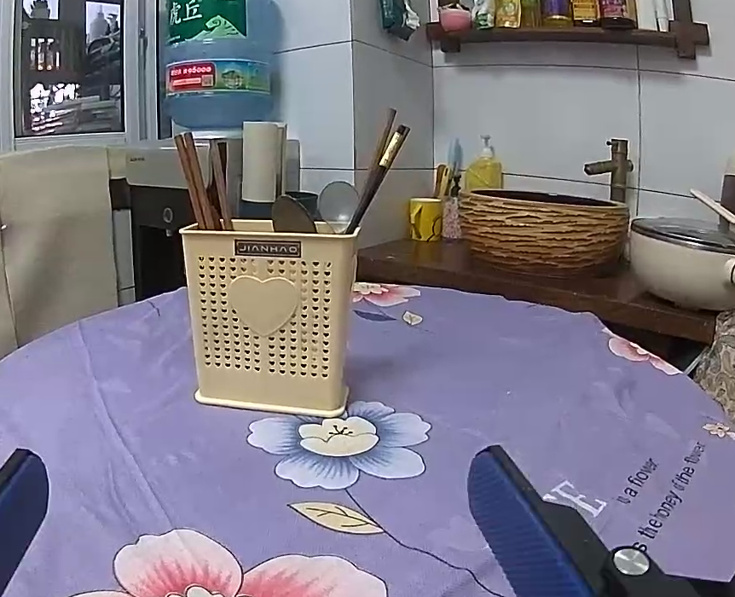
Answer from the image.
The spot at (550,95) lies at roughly 124.8 cm from the camera.
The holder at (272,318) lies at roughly 41.5 cm from the camera.
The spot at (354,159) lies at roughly 115.7 cm from the camera.
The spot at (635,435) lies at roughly 41.0 cm from the camera.
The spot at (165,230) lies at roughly 115.0 cm from the camera.
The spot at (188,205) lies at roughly 106.7 cm from the camera.
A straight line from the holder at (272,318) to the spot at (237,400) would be 8.6 cm long.
